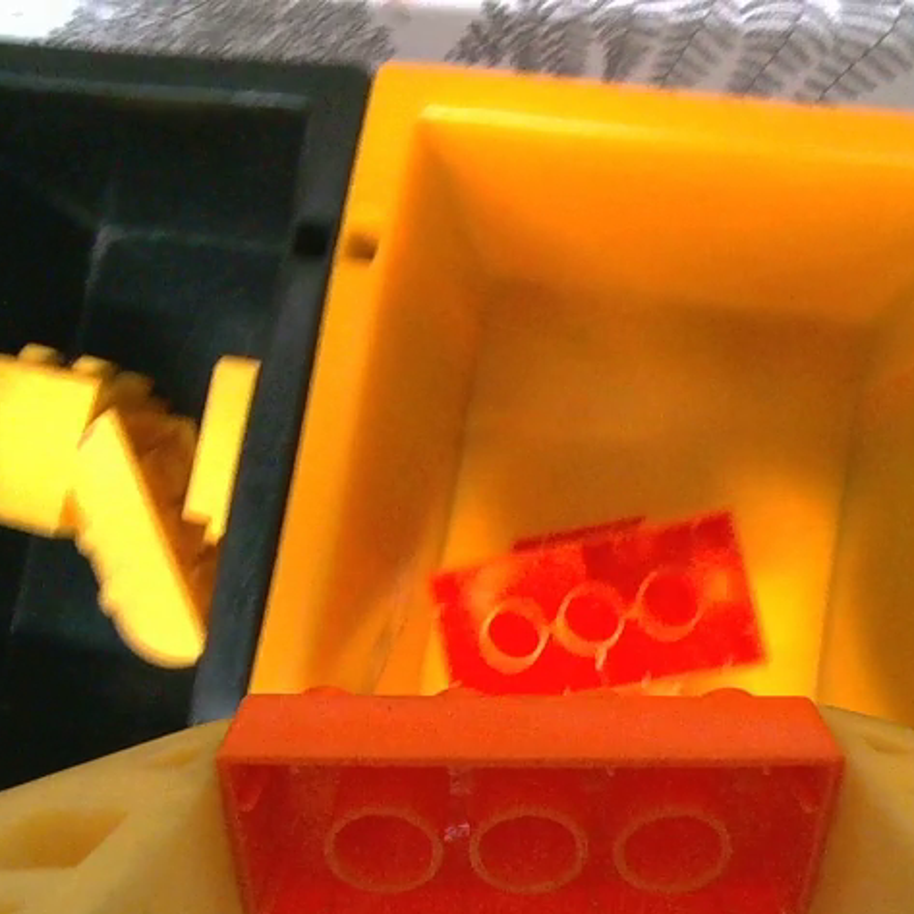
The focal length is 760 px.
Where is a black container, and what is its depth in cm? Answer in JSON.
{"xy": [130, 211], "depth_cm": 20.9}
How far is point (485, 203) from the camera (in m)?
0.156
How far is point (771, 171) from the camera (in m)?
0.128
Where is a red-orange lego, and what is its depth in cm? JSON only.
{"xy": [615, 603], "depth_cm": 15.1}
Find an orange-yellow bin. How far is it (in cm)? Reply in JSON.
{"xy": [615, 300], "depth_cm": 19.7}
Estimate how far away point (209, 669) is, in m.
0.127
